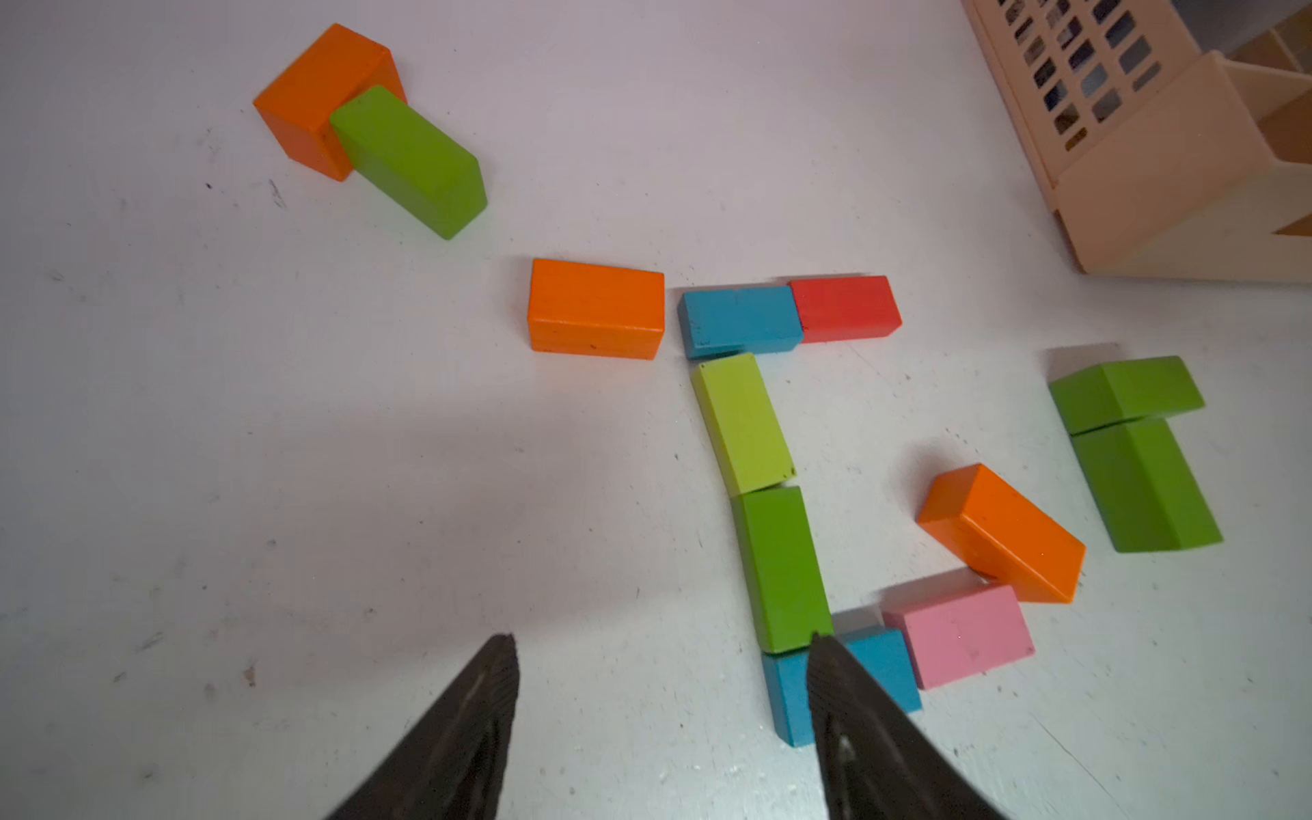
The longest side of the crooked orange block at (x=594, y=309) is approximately 5.8 centimeters.
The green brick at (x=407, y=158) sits 20.8 centimeters from the camera.
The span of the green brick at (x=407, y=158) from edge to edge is 3.9 centimeters.
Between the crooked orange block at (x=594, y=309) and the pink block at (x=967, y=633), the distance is 21.0 centimeters.
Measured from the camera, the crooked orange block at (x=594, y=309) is 20.0 centimeters away.
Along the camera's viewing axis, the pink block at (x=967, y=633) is 19.9 centimeters out.
